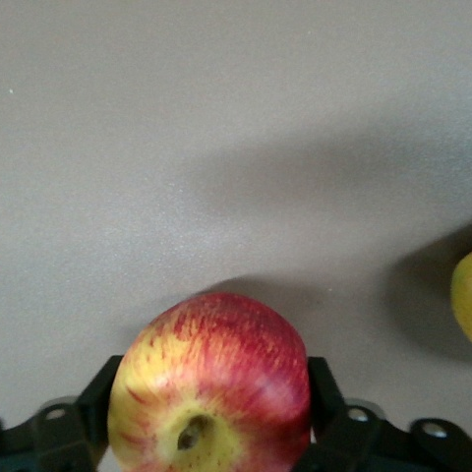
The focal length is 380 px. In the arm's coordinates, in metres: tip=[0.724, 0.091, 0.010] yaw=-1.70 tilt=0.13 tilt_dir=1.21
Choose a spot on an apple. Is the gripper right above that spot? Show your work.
Apple: pixel (209, 389)
Going straight down, the gripper lands at: (217, 384)
Error right in the image ≈ 0.007 m, ignoring height (the point only appears left of the landing spot because of the viewpoint)
Error up in the image ≈ 0.021 m
Image right, in the arm's axes = (cos(yaw), sin(yaw)) = (cos(-1.70), sin(-1.70)) = (-0.129, -0.992)
Image up, in the arm's axes = (-sin(yaw), cos(yaw)) = (0.992, -0.129)
Move = error right × image right + error up × image up = 0.007 × (-0.129, -0.992) + 0.021 × (0.992, -0.129) = (0.020, -0.010) m
New position = tip + move = (0.724, 0.091) + (0.020, -0.010) = (0.744, 0.081) m
Distance to move = √(0.020² + (-0.010)²) = 0.022 m
Lined up (within 0.02 m)? 0.022 ≥ 0.02, so no
